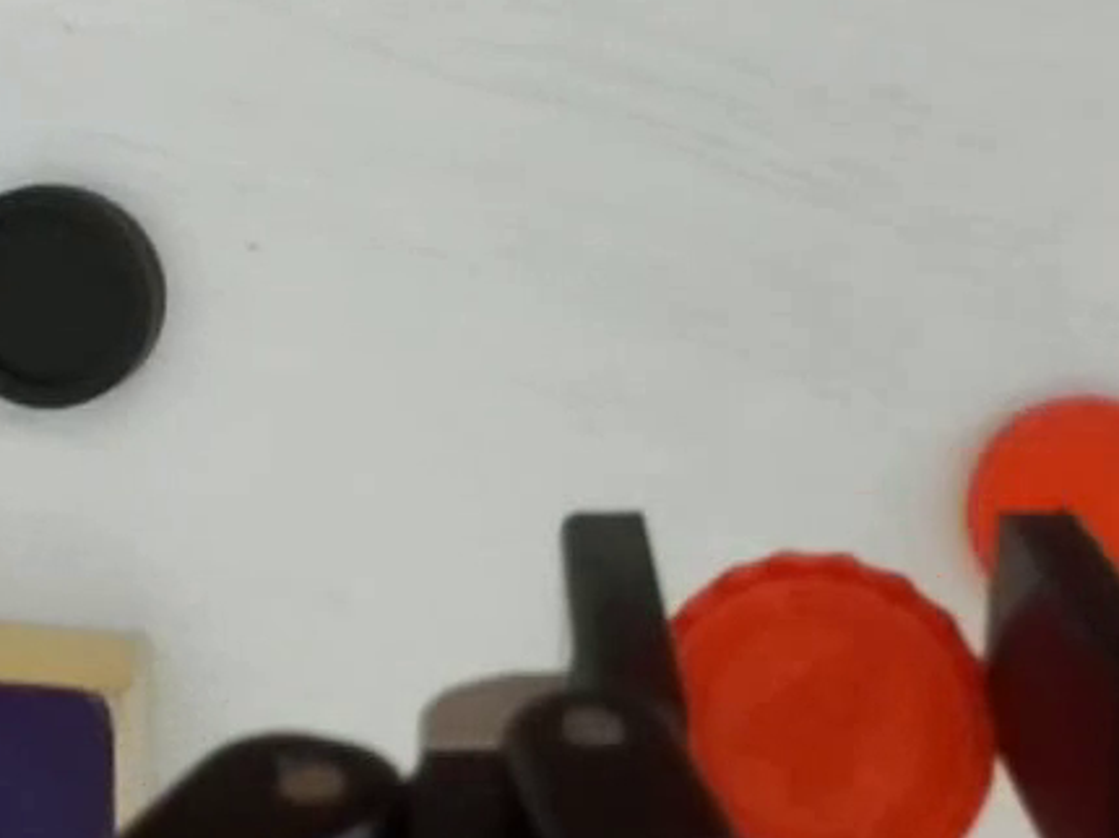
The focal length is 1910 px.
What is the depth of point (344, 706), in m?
0.272
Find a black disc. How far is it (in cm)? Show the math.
Pixel: (45, 277)
Opposite edges: (49, 186), (49, 407)
Apparent size = 407 - 186 = 221 px
True size ≈ 3.1 cm
Depth = focal length * true size / apparent size = 1910 * 3.1 / 221 = 26.8 cm
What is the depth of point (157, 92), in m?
0.263
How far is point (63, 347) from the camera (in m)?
0.266
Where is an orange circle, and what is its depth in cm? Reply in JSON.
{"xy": [831, 672], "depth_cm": 16.8}
